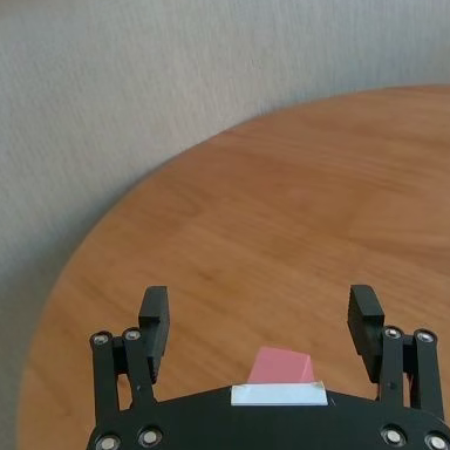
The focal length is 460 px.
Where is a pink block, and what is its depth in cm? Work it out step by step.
Location: (275, 366)
Edges: (253, 365), (312, 365)
Size in the image = 312 - 253 = 59 px
True size ≈ 3.3 cm
Depth = focal length * true size / size in the image = 460 * 3.3 / 59 = 25.7 cm
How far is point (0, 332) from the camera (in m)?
0.522
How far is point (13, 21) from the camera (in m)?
0.419
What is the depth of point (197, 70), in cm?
54.3
